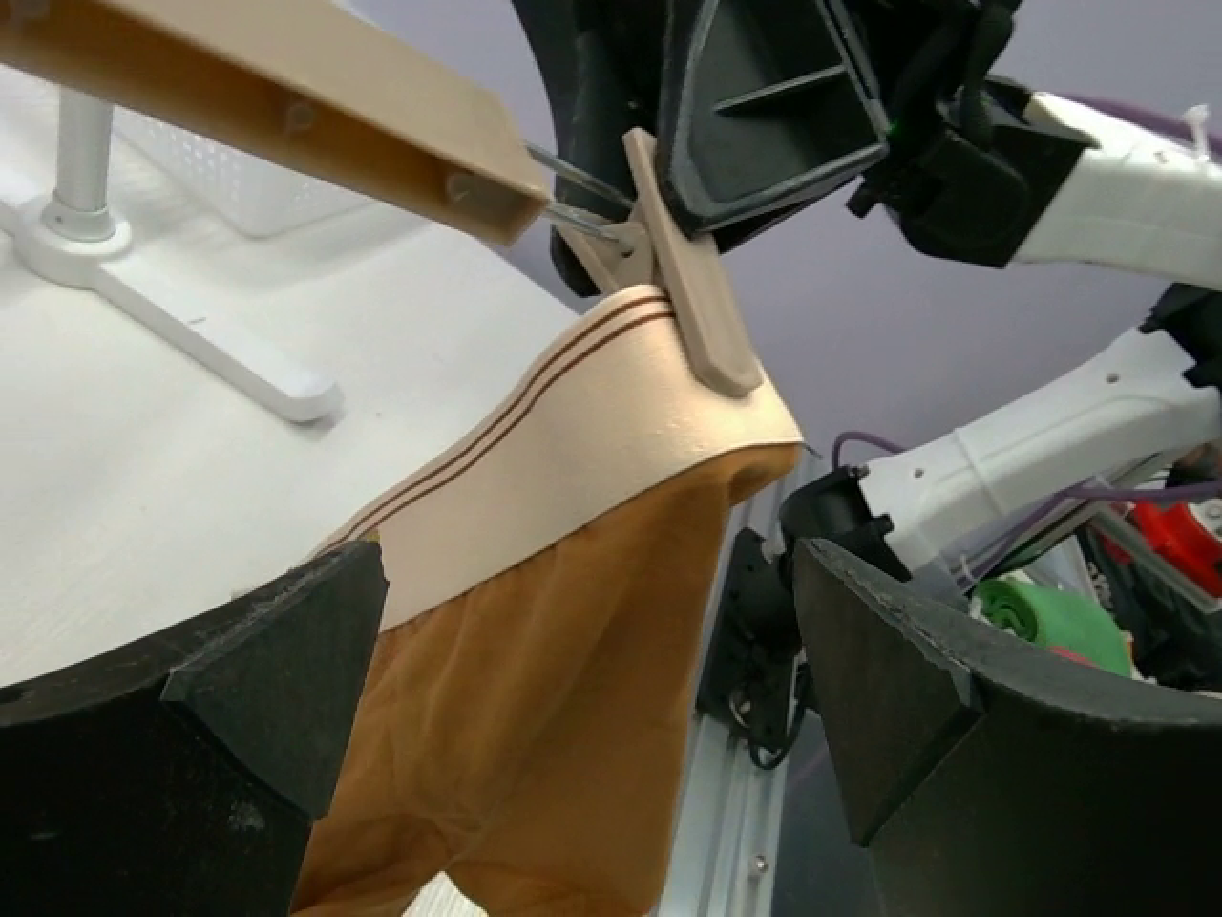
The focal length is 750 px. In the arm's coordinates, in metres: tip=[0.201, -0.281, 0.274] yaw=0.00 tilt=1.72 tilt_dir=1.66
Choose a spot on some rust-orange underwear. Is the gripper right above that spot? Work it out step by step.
Rust-orange underwear: at (552, 767)
Going straight down, the gripper lands at: (587, 550)
Error right in the picture: about 0.020 m (measured parallel to the ground, though from here the point appears left of the landing spot)
Error up in the picture: about -0.017 m
Picture right, in the arm's axes = (cos(yaw), sin(yaw)) = (cos(0.00), sin(0.00)) = (1.000, 0.000)
Picture up, in the arm's axes = (-sin(yaw), cos(yaw)) = (0.000, 1.000)
Move = error right * picture right + error up * picture up = 0.020 * (1.000, 0.000) + (-0.017) * (0.000, 1.000) = (0.020, -0.017) m
Target = tip + move = (0.201, -0.281) + (0.020, -0.017) = (0.221, -0.298) m
Length of the move = sqrt(0.020^2 + (-0.017)^2) = 0.026 m
Lined up (within 0.02 m)? 0.026 >= 0.02, so no
